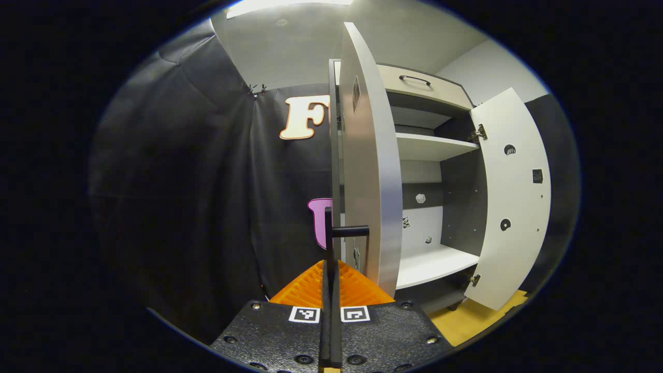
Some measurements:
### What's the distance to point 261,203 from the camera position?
75.6 cm.

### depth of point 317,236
73.9 cm.

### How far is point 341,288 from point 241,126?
88.9 cm.

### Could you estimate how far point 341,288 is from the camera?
8.7 cm.

